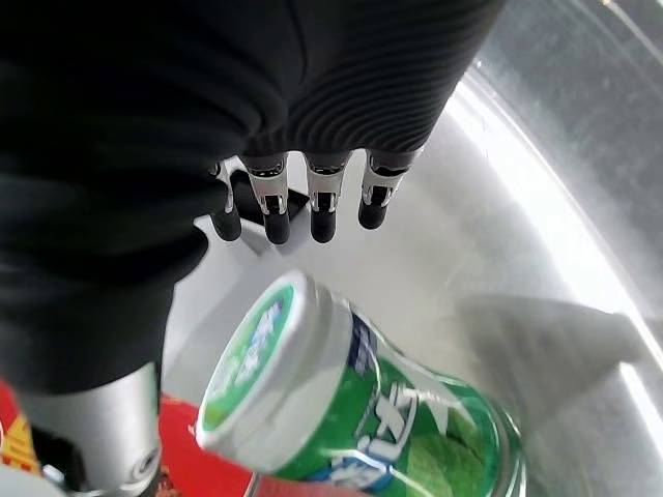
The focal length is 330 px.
> Camera-to-pixel (150, 286) range?
Close to 2.4 in.
> How far away does pixel (530, 318) sit from the point where this was shot?
That's 8.0 in.
> For this photo, is pixel (241, 128) or pixel (597, 431) closer to the camera?
The nearer one is pixel (241, 128).
> how far pixel (109, 123) from pixel (295, 95)
About 1.5 in, straight-line.
> So how far away from us is pixel (435, 48) in this picture?
Depth: 2.5 in.
